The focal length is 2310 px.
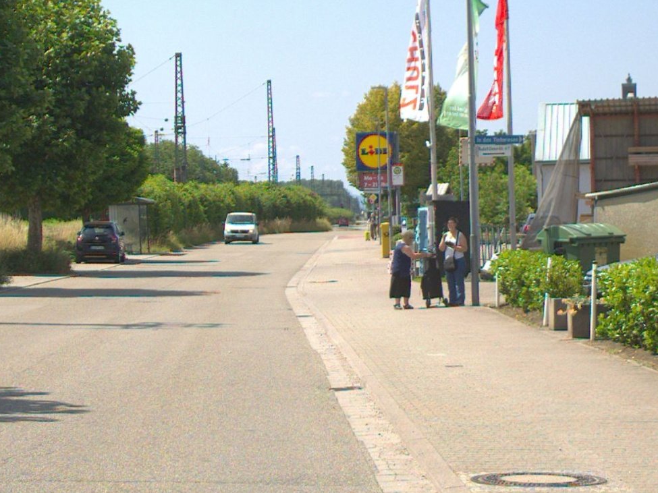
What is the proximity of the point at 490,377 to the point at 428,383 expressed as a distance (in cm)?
116

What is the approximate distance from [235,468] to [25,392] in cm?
660

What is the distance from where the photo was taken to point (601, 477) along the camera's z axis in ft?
45.1

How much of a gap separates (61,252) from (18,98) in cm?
1865

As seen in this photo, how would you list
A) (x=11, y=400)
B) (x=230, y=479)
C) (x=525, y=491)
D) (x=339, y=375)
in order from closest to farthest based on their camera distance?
(x=525, y=491) < (x=230, y=479) < (x=11, y=400) < (x=339, y=375)

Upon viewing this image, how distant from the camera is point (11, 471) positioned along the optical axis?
14.4 meters

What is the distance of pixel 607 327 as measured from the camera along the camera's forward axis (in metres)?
30.5

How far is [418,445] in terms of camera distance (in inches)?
638

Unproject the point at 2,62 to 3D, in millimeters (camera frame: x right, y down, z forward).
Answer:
(-7658, -4296, 54017)

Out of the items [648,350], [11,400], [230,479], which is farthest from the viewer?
[648,350]

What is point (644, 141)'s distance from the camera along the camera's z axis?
243ft

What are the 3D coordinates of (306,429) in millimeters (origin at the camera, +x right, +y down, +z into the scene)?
(-170, 1375, 17408)

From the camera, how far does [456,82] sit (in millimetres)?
59163

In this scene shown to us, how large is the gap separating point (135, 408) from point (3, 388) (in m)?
2.94

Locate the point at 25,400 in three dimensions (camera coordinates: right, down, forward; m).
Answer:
(-2.62, 1.32, 19.96)

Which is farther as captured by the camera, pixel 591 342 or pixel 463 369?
pixel 591 342

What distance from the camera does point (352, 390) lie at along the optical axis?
2198cm

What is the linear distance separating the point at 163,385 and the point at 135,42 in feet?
174

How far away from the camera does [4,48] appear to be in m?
54.0

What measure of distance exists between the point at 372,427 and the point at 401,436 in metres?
0.91

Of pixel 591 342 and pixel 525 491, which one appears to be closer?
pixel 525 491

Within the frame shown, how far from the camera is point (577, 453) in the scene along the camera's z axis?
49.7 feet

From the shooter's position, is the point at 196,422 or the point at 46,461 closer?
the point at 46,461
